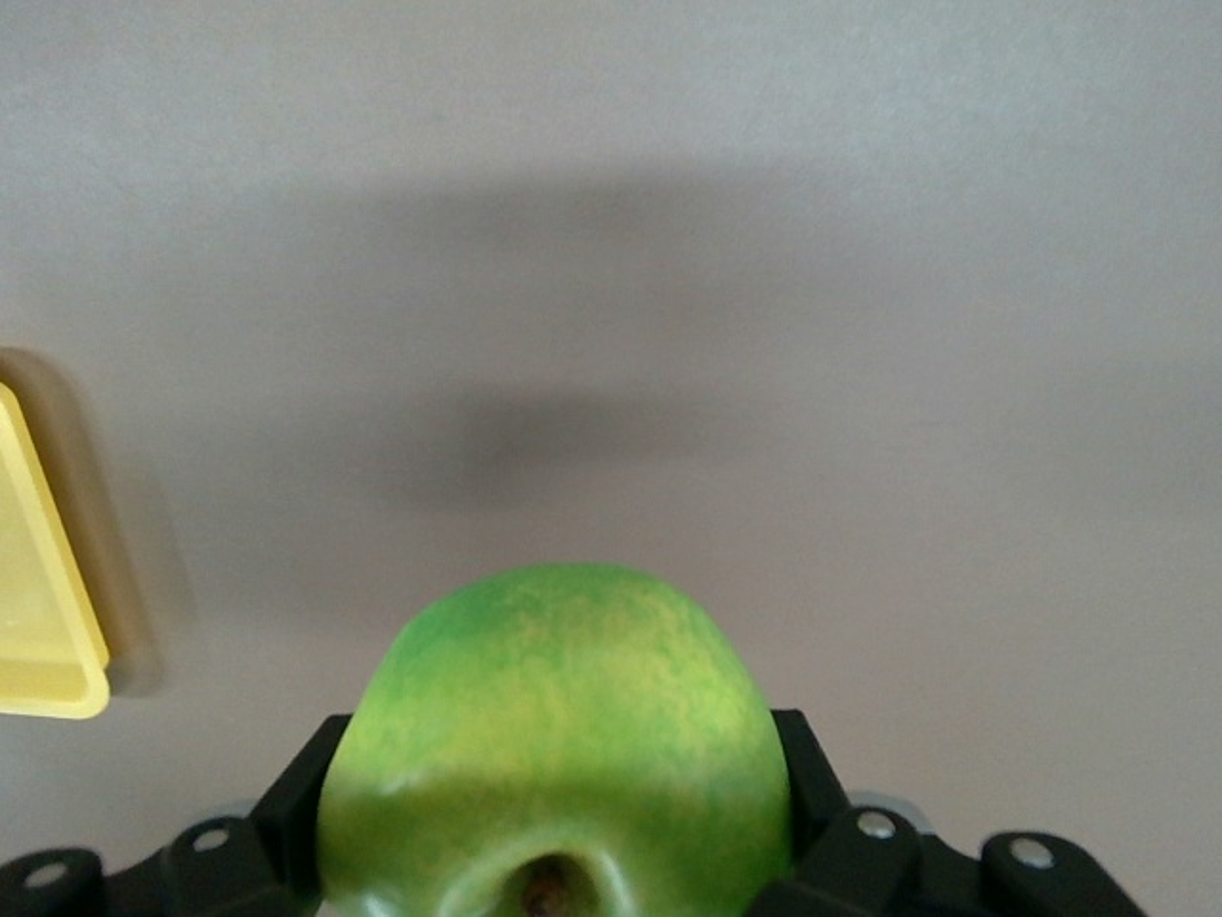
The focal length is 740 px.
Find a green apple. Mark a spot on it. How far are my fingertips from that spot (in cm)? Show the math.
Where the fingertips would meet: pixel (566, 730), depth ≈ 16.4 cm
Green apple: pixel (558, 749), depth ≈ 10.6 cm
Forward = object depth - fingertip depth = 10.6 - 16.4 = -5.8 cm
Right of the fingertips ≈ 0.3 cm
Down from the fingertips ≈ -1.8 cm
Distance = sqrt(forward^2 + right^2 + down^2) = sqrt((-5.8)^2 + 0.3^2 + (-1.8)^2) = 6.1 cm
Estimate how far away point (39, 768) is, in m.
0.597
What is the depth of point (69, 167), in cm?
39.1
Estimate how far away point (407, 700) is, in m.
0.113
